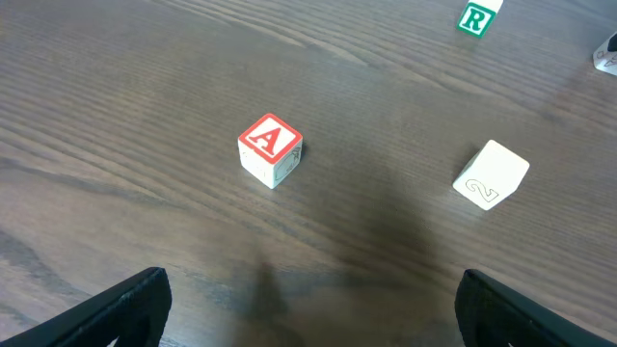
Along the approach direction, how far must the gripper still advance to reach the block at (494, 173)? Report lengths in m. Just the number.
0.111
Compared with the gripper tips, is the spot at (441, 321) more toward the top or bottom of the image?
bottom
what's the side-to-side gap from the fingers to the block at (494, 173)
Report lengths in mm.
right: 119
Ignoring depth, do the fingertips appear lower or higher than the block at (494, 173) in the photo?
lower
